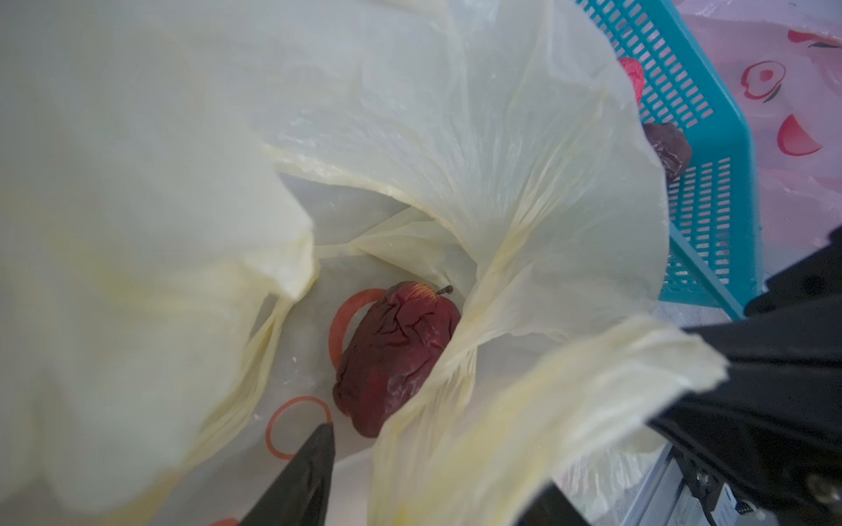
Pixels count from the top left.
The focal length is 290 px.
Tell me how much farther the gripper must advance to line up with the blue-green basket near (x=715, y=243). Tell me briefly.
19.9cm or so.

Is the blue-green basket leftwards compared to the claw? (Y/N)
N

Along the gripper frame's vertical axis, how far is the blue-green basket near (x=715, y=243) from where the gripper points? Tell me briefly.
The gripper should go 2.0cm down.

